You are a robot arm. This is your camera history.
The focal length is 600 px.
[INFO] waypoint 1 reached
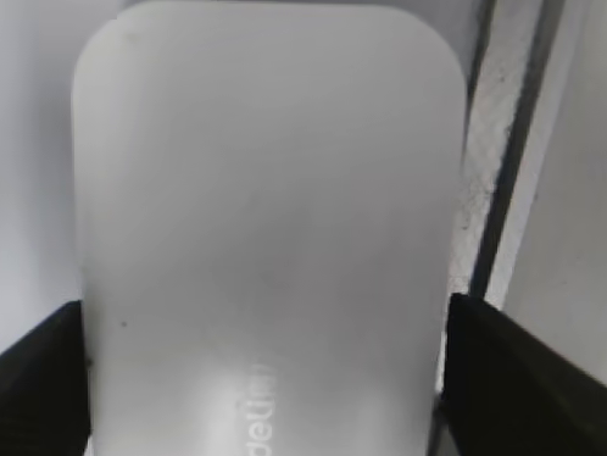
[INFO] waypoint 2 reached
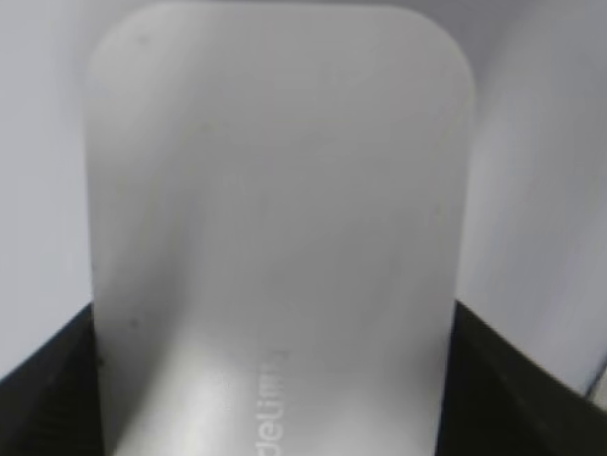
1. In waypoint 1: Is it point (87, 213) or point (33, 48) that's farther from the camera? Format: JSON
{"result": "point (33, 48)"}
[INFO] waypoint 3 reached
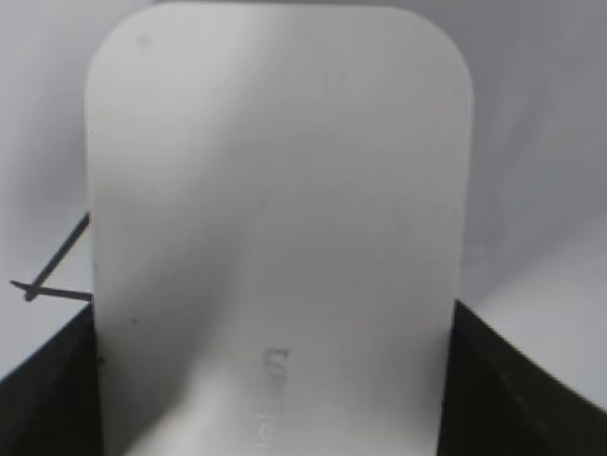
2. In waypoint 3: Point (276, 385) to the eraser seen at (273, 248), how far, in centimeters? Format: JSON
{"result_cm": 2.3}
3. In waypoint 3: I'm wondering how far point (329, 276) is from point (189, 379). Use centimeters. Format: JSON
{"result_cm": 2.9}
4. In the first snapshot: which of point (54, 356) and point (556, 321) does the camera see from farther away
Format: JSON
{"result": "point (556, 321)"}
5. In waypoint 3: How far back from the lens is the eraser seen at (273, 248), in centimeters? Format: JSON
{"result_cm": 9.2}
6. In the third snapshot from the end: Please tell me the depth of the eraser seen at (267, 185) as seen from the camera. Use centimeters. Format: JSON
{"result_cm": 9.7}
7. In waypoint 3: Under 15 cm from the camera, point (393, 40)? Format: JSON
{"result": true}
